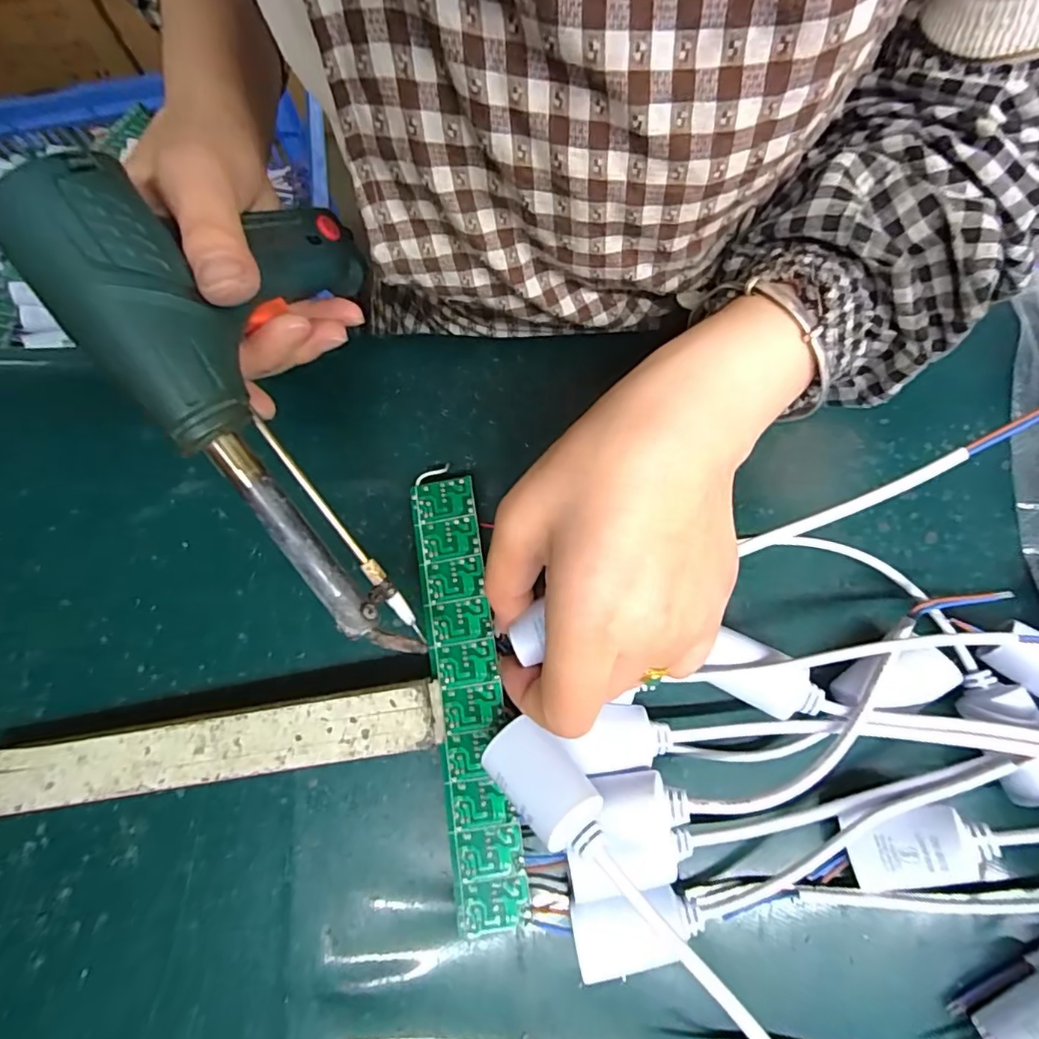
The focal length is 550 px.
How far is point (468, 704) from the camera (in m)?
0.241
